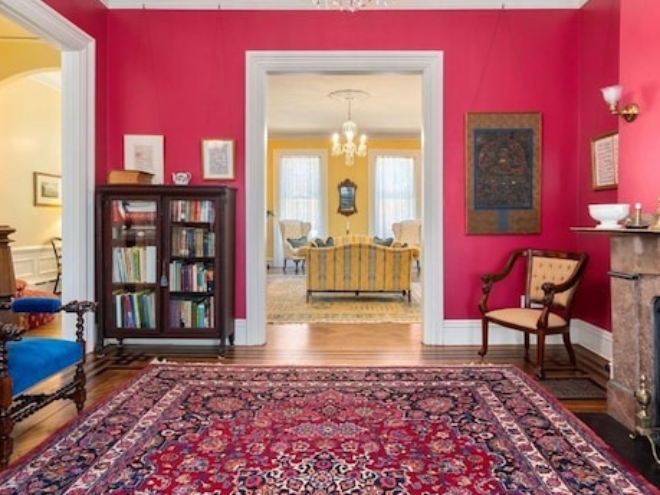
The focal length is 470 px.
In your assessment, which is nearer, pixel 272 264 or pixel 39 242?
pixel 39 242

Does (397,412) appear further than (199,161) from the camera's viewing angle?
No

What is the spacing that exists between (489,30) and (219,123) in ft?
8.60

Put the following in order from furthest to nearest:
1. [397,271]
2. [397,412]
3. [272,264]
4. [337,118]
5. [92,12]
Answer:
[272,264] → [337,118] → [397,271] → [92,12] → [397,412]

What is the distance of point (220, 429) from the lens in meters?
2.57

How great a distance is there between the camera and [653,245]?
2.42 m

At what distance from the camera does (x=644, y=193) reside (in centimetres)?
269

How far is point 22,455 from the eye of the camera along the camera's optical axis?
2363mm

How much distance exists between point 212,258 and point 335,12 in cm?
248

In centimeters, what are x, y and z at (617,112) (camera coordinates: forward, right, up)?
(286, 181, 85)

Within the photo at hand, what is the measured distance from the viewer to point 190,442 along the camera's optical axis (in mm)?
2421

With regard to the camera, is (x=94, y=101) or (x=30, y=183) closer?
(x=94, y=101)

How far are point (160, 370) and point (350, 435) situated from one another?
1701 millimetres

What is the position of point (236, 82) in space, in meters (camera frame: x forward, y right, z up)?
(4.26, -0.86, 1.52)

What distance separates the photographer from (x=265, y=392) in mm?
3102

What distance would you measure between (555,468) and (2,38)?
611 centimetres

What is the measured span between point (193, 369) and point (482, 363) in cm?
222

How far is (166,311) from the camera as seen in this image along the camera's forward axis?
408 cm

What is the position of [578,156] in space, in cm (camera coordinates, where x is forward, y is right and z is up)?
(417, 227, 83)

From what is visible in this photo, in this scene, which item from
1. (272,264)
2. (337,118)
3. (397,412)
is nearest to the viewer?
(397,412)

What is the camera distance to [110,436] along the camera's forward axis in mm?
2481

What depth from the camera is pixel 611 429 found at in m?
2.57

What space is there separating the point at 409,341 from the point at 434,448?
209cm
